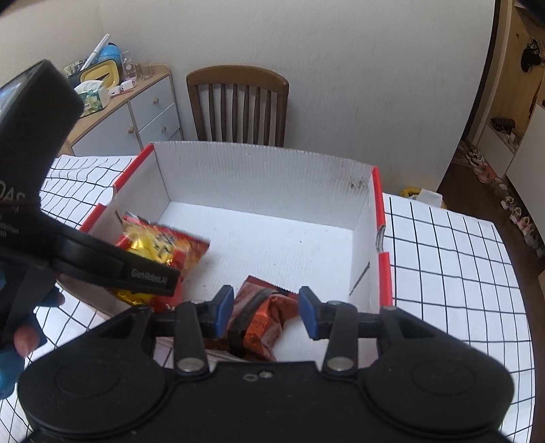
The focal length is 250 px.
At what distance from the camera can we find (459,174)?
5.565 feet

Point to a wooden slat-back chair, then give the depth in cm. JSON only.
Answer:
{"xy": [240, 77], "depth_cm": 82.1}

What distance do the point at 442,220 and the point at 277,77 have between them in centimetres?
68.7

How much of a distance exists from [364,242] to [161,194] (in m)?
0.273

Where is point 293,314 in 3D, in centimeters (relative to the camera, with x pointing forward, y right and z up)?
(22.5, 2.4, -7.6)

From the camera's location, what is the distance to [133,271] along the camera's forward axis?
0.113 m

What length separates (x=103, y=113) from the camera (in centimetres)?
60.1

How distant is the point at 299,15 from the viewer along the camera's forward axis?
0.634 metres

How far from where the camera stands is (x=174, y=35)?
29.06 inches

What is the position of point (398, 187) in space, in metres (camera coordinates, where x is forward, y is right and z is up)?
(1.108, 0.642, 0.215)

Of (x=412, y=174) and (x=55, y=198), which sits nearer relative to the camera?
(x=55, y=198)

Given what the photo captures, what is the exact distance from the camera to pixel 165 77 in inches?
33.23

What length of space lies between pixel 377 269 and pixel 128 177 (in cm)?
27.1

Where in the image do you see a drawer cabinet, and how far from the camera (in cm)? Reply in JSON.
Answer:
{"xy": [143, 112], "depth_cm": 77.9}

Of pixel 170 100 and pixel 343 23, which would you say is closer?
pixel 343 23

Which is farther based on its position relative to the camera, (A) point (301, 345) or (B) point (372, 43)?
(B) point (372, 43)

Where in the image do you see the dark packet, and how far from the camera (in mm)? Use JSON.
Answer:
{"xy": [262, 320], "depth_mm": 197}

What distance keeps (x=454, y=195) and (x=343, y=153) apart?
3.959 ft

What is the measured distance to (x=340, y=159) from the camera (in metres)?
0.255

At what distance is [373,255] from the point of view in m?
0.200
